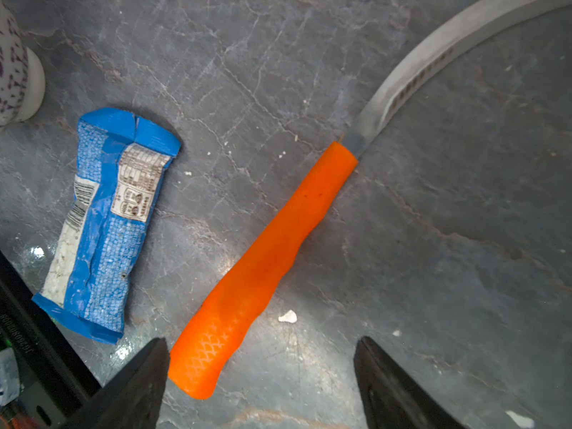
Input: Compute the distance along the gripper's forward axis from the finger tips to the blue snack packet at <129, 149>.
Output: 0.072 m ahead.
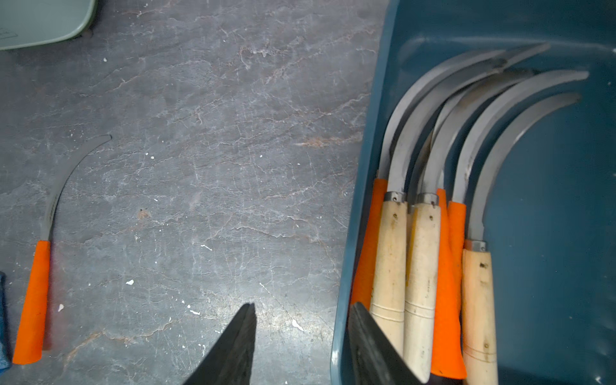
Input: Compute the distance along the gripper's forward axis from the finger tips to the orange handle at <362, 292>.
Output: 0.073 m ahead.
